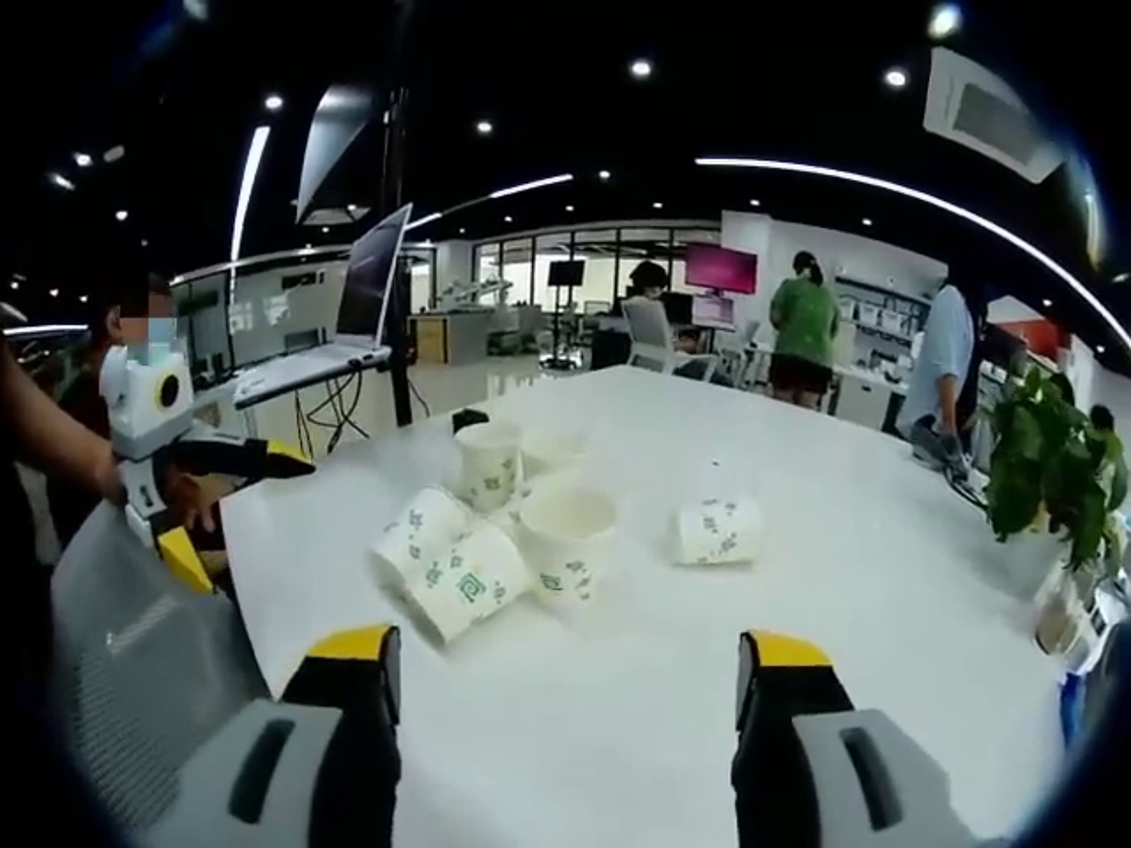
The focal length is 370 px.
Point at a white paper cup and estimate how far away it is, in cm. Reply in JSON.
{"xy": [568, 520], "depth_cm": 29.0}
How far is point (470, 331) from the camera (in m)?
4.735
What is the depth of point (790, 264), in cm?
373.3
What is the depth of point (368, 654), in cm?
7.9
